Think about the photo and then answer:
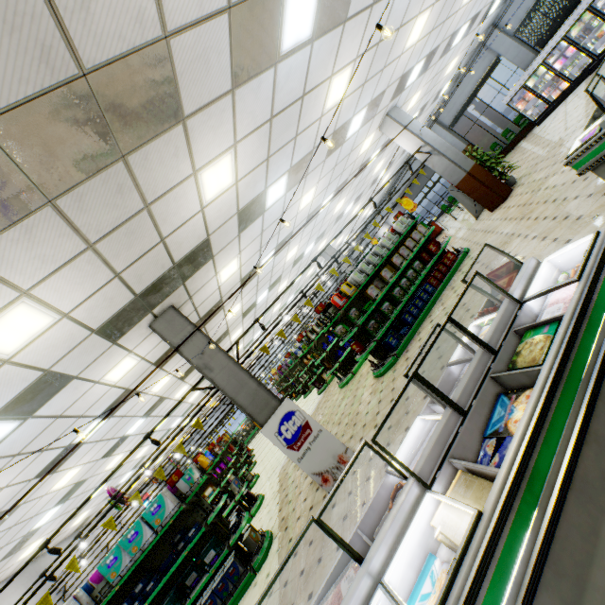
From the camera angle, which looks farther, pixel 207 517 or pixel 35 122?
pixel 207 517

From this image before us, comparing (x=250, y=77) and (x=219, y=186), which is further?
(x=219, y=186)

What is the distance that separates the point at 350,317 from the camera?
8.17 m

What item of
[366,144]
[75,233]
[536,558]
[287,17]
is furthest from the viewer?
[366,144]

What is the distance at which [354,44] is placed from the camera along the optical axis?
5.80 meters

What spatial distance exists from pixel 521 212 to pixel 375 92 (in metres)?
5.03

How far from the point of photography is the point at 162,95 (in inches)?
131

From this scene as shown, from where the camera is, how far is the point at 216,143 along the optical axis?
14.8 feet

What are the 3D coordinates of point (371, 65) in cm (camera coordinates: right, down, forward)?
(159, -549, 701)

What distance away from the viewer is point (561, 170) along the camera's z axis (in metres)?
7.32

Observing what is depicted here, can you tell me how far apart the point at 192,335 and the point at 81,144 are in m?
4.45

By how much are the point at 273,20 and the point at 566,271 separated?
4.50 metres

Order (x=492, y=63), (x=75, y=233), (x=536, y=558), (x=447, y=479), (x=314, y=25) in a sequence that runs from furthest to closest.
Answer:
(x=492, y=63)
(x=314, y=25)
(x=75, y=233)
(x=447, y=479)
(x=536, y=558)

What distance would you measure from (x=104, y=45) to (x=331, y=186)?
9.13m

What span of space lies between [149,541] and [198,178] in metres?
6.61

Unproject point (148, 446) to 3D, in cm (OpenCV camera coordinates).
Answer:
(-814, 764, 1603)

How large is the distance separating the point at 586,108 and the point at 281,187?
10258 millimetres

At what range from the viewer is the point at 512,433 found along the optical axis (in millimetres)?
1954

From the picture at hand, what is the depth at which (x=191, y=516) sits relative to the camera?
6355 millimetres

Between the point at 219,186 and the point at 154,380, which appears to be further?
the point at 154,380

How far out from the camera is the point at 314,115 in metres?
6.41

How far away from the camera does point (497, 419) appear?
7.09ft

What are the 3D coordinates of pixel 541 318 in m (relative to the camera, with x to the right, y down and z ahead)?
(2.02, 0.13, 2.55)
